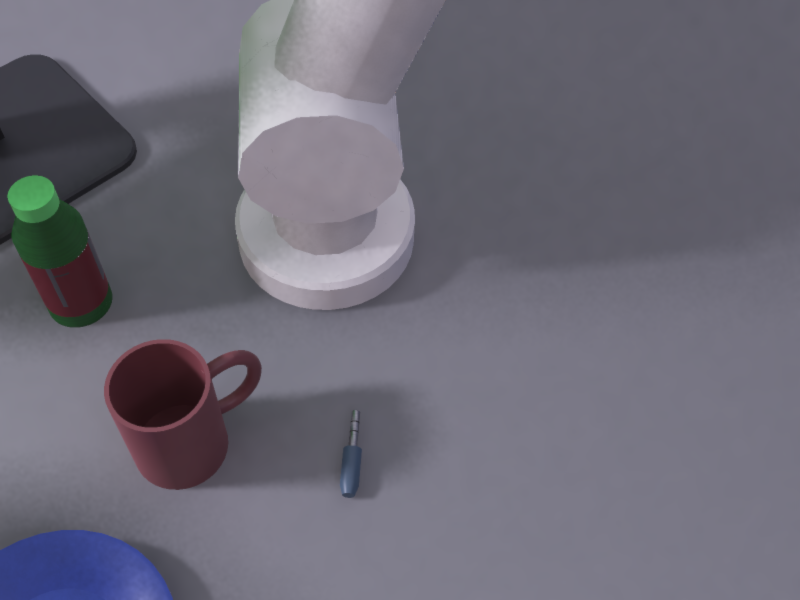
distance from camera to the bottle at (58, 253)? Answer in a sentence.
The distance from the camera to the bottle at (58, 253) is 67.0 cm.
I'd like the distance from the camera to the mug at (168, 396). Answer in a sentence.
From the lens, the mug at (168, 396) is about 69.2 cm away.
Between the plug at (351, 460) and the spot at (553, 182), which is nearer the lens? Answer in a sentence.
Of the plug at (351, 460) and the spot at (553, 182), the one nearer the lens is the plug at (351, 460).
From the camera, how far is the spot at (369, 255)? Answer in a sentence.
The estimated depth of the spot at (369, 255) from the camera is 74.5 cm.
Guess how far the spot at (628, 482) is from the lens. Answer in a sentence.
The distance between the lens and the spot at (628, 482) is 68.5 cm.
